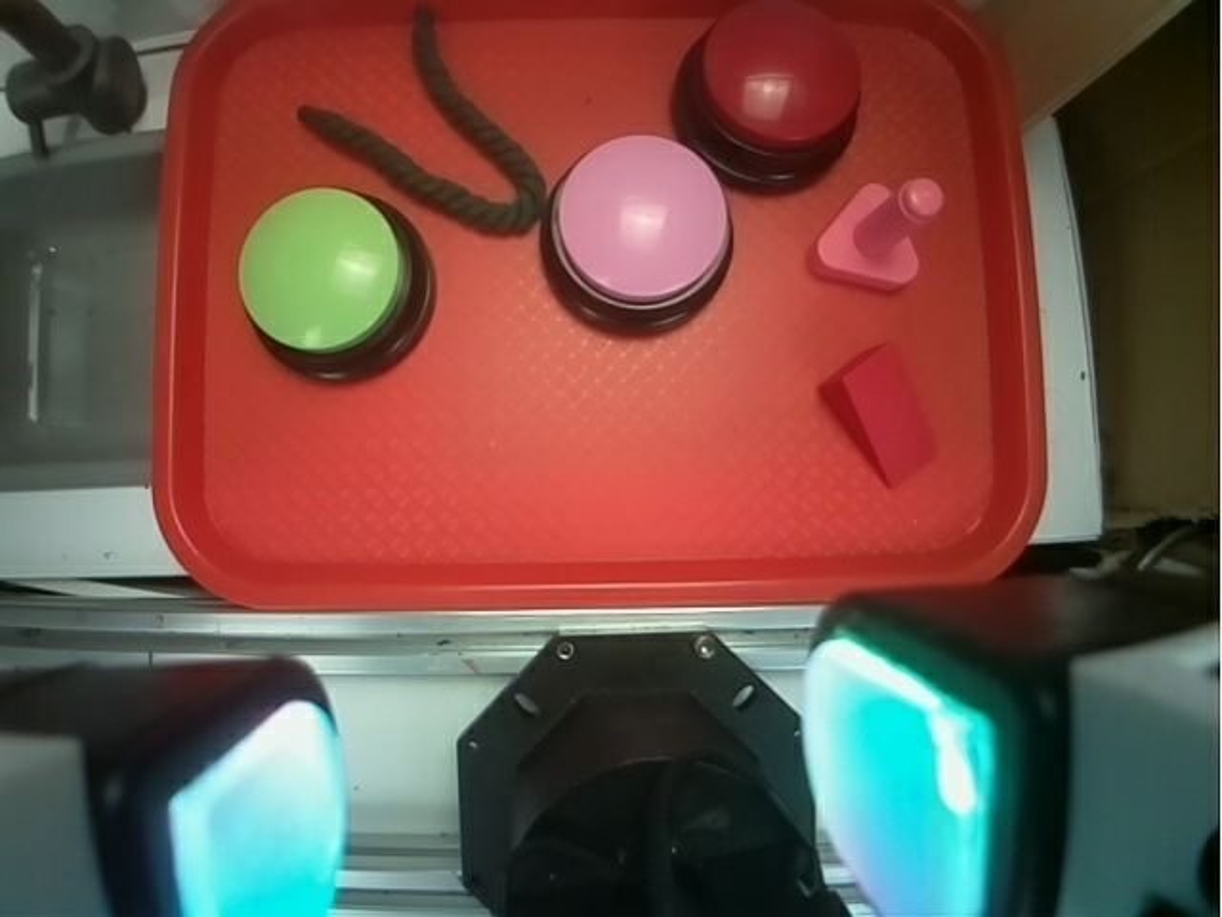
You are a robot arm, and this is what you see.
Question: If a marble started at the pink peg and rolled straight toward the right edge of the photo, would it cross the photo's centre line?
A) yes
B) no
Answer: B) no

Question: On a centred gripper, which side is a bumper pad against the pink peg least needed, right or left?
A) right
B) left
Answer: B) left

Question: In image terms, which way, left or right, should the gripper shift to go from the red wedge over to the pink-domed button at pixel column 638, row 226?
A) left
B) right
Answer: A) left

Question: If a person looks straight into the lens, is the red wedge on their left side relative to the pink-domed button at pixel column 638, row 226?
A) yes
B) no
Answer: A) yes

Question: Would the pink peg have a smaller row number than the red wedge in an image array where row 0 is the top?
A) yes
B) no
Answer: A) yes

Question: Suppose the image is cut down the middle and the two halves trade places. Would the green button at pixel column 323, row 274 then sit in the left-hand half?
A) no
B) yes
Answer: A) no

